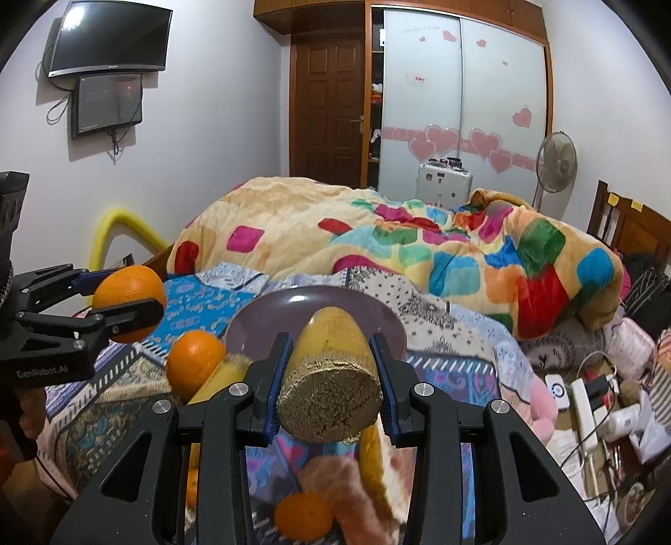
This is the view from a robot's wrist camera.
**I'm checking: the spot at pixel 334,171 further than 150 centimeters from the camera?
1) No
2) Yes**
2) Yes

**Farther one, the spot at pixel 302,317 or the spot at pixel 299,216?
1) the spot at pixel 299,216
2) the spot at pixel 302,317**
1) the spot at pixel 299,216

**Give me the difference in range between the spot at pixel 425,142 and the spot at pixel 434,478, the first being farther.
1) 347 centimeters
2) 164 centimeters
3) 736 centimeters
4) 77 centimeters**
2) 164 centimeters

**Compute the depth of the spot at pixel 330,167 in camera coordinates.
1) 175 centimeters
2) 121 centimeters
3) 253 centimeters**
3) 253 centimeters

**How far does the spot at pixel 355,61 lie from the point of view of this shot?
1) 118 centimeters
2) 188 centimeters
3) 302 centimeters
4) 485 centimeters**
2) 188 centimeters

**Tell me the distance between the spot at pixel 434,478 and the spot at pixel 330,167.
1) 496 centimeters
2) 154 centimeters
3) 277 centimeters**
3) 277 centimeters

